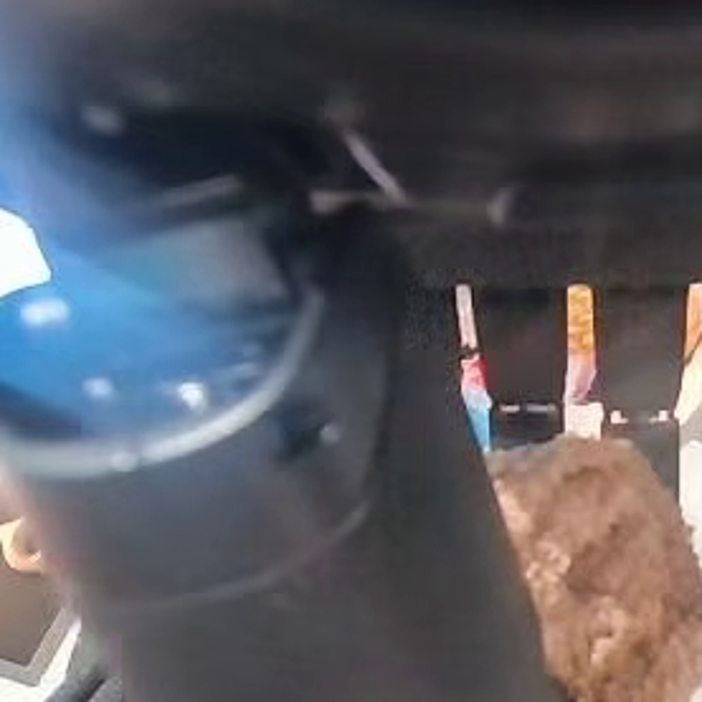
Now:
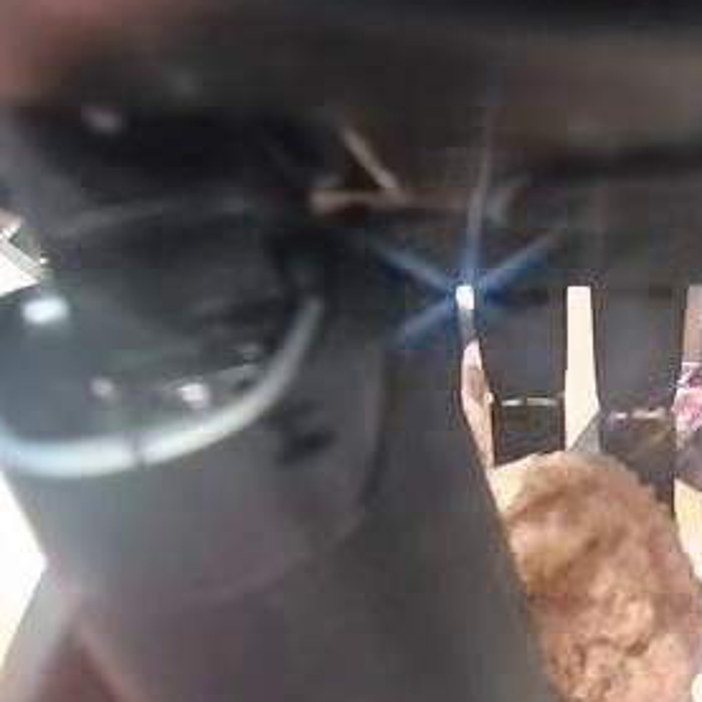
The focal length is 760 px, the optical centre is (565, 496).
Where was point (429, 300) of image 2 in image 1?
on the gripper
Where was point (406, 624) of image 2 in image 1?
on the gripper
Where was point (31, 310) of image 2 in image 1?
on the gripper
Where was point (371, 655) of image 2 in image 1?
on the gripper
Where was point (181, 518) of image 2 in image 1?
on the gripper
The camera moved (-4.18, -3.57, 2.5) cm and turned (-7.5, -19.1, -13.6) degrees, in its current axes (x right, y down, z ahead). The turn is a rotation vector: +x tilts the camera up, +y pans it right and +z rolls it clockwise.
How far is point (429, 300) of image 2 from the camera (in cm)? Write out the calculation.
Match in image 1: it moves with the camera, so can't triangulate
Estimated depth: about 6.2 cm
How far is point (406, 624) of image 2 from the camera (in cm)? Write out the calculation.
Match in image 1: it moves with the camera, so can't triangulate
Estimated depth: about 6.3 cm
